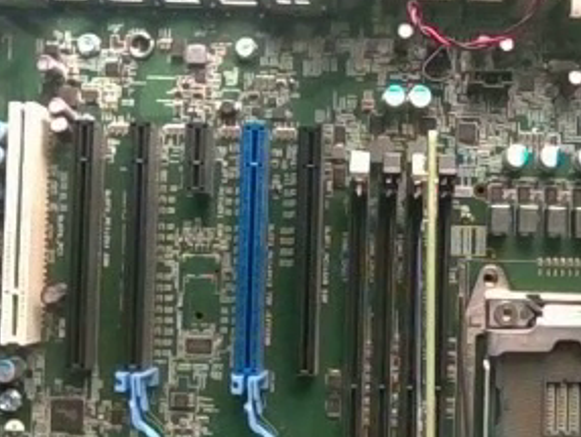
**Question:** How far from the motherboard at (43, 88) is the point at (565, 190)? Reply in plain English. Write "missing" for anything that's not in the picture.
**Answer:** From the point at (565, 190) to the motherboard at (43, 88) it is 7.8 inches.

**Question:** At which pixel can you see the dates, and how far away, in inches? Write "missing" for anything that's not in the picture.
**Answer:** missing

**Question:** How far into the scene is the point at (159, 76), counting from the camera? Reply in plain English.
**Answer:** Judging by eye, the point at (159, 76) is 12.1 inches from the camera.

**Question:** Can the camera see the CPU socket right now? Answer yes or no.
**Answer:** Yes.

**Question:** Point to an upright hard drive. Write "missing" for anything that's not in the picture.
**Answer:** missing

